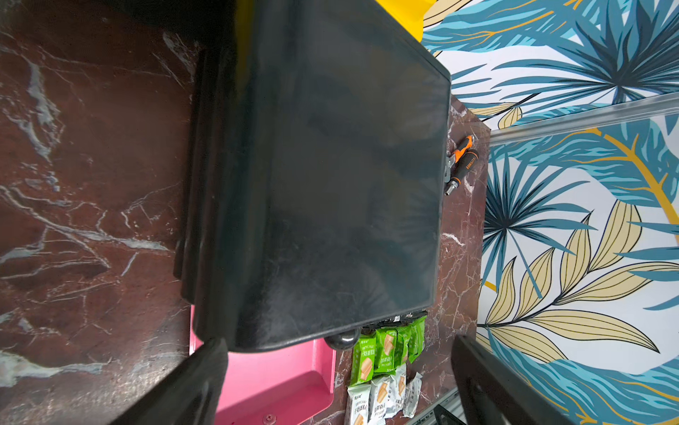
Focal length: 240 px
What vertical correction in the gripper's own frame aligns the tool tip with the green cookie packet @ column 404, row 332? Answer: down: 31.5 centimeters
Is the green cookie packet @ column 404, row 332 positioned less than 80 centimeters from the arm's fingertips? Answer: yes
